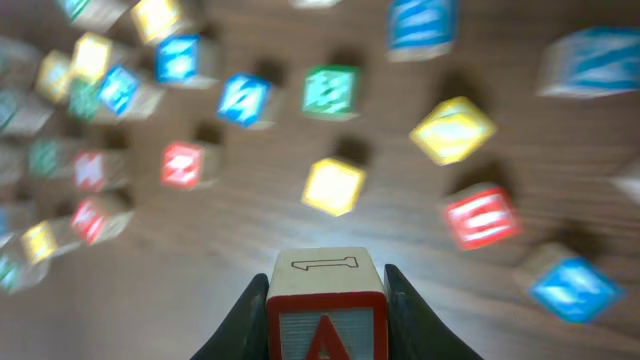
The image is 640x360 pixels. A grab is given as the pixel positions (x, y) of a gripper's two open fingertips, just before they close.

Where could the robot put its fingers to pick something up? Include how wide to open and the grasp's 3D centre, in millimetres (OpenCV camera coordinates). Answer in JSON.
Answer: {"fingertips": [[106, 247], [133, 200]], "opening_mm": 62, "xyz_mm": [-188, 44, 307]}

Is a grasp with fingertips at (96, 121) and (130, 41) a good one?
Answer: Yes

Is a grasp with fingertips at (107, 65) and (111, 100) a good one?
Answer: No

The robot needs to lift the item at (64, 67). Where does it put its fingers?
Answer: [[99, 126], [124, 35]]

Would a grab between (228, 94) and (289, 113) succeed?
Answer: Yes

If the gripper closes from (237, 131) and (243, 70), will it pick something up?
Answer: Yes

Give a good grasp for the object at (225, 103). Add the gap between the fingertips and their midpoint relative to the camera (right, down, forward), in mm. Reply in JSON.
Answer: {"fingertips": [[215, 118], [304, 82]], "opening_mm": 80, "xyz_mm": [-46, -60, 252]}

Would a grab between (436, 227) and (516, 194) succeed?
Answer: Yes

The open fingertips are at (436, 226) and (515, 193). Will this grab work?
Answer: Yes

